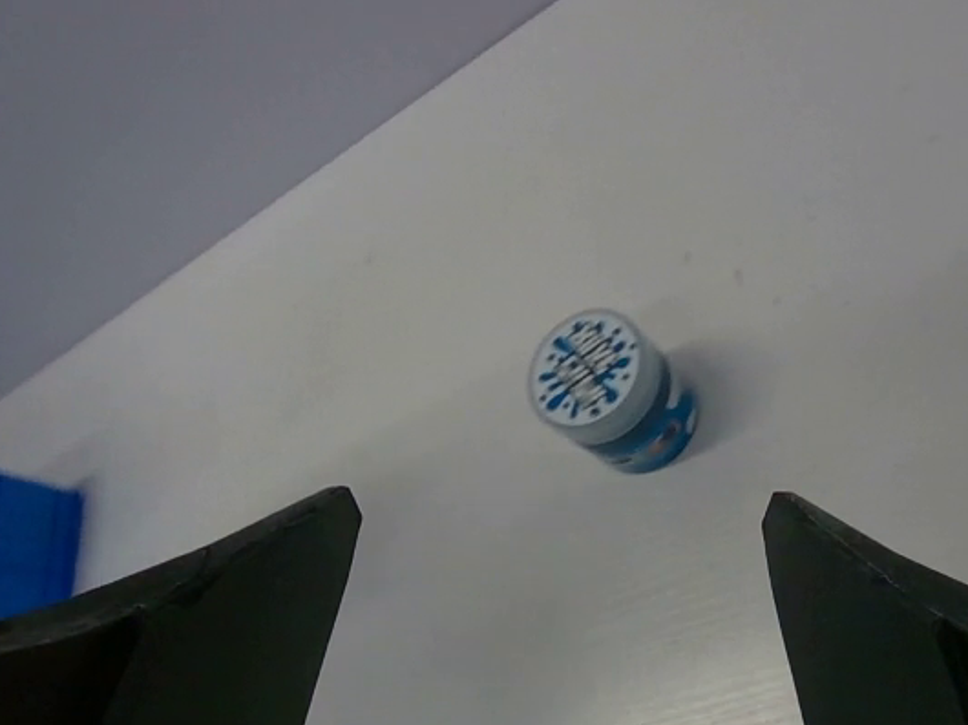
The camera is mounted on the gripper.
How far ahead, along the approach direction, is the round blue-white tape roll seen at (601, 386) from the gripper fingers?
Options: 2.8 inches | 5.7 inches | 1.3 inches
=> 5.7 inches
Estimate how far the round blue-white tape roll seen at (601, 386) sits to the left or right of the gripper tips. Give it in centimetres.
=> right: 1.3 centimetres
